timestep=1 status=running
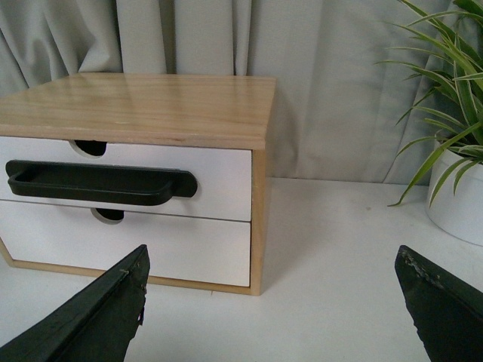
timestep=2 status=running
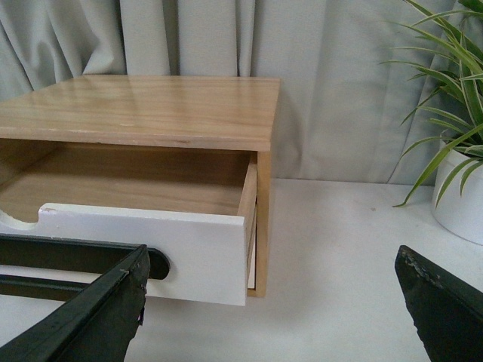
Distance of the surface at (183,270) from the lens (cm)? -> 19.7 cm
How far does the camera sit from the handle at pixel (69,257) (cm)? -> 19.9 cm
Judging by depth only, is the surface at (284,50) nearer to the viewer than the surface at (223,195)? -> No
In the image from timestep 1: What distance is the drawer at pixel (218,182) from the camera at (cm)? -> 28.2 cm
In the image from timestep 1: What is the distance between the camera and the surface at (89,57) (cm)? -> 50.8 cm
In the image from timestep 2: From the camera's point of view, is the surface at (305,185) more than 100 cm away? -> No
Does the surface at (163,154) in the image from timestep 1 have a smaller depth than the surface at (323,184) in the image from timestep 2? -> Yes
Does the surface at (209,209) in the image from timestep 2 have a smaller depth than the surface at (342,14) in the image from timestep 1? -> Yes
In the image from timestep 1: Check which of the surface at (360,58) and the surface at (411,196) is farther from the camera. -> The surface at (411,196)
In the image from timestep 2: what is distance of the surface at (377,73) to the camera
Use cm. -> 48.9 cm
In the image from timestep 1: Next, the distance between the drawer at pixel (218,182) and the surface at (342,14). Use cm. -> 35.2 cm
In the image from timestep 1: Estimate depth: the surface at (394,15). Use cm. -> 44.7 cm
